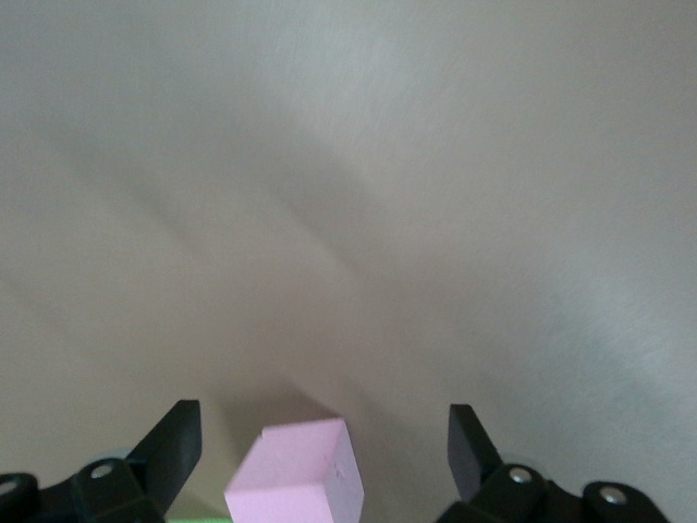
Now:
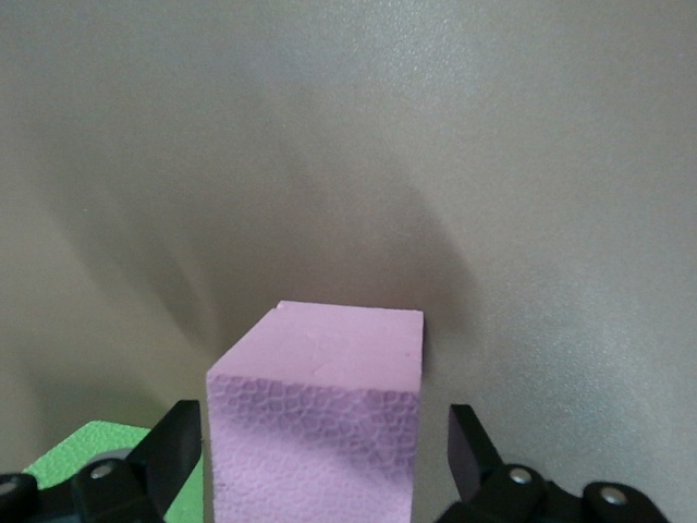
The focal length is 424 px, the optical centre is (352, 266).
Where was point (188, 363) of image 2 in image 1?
[216, 474]
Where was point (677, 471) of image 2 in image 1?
hidden
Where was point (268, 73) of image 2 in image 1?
[222, 309]
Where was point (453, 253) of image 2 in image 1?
[347, 386]
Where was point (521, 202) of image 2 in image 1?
[374, 352]
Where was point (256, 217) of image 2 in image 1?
[235, 385]
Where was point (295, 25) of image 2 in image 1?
[230, 284]
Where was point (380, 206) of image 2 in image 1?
[300, 368]
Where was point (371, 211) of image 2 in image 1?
[297, 371]
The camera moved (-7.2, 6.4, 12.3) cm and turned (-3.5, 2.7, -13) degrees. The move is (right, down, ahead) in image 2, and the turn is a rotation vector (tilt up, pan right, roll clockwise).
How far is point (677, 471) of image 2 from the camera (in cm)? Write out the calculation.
In image 1: hidden, so can't triangulate
Depth by eye ≈ 16.8 cm
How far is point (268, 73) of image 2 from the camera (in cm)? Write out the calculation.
In image 1: (222, 309)
Lens distortion: small
With the camera's turn undone = (222, 309) rotated by (3.5, -2.7, 13) degrees = (197, 251)
Shift in y = 251 - 73 = 178 px
Pixels from centre = 251 - 266 = -15 px
Depth = (focal length · move down - pixels from centre · move ahead) / shift = (424 · 6.4 - (-15) · 12.3) / 178 = (2713.6 - (-184.5)) / 178 = 2898.1 / 178 = 16.3 cm
